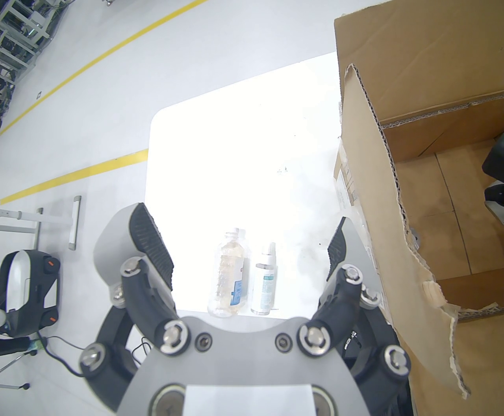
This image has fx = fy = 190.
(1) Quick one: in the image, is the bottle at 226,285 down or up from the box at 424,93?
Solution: down
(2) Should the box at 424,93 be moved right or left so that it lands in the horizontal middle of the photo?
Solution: left
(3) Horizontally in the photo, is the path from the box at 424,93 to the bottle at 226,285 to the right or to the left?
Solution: left
